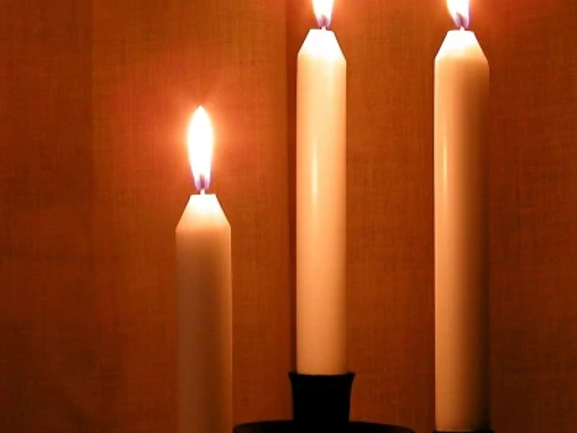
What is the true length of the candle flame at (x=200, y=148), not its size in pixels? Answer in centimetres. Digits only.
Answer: 3.6
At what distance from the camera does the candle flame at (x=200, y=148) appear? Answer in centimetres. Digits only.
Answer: 71.3
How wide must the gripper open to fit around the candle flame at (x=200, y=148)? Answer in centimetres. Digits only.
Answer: 1.1
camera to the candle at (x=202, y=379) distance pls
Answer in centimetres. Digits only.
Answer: 68.8
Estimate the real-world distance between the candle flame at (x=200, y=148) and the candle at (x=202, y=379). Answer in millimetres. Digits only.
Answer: 98
